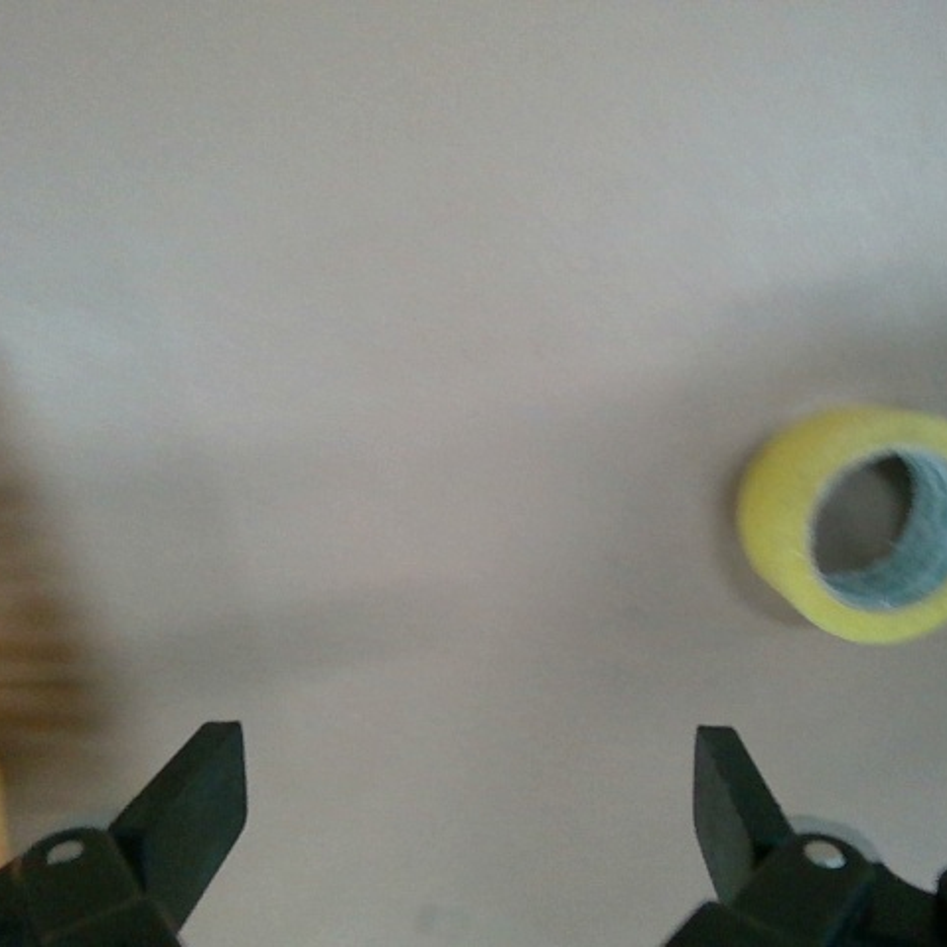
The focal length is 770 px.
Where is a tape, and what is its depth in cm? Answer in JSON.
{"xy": [894, 600], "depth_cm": 36.9}
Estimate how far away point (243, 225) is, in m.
0.356
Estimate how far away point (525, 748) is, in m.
0.414
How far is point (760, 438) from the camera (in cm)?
38.6
